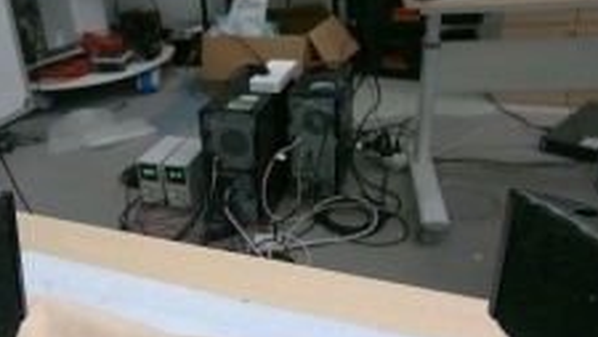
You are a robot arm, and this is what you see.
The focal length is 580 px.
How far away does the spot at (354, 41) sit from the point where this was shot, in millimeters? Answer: 2932 mm
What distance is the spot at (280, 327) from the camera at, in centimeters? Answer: 36.1 cm
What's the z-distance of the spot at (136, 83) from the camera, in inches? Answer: 117.6 in
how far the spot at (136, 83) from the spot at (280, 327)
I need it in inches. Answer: 110.7 in
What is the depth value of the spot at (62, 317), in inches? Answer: 11.2 in
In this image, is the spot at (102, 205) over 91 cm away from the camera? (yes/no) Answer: Yes
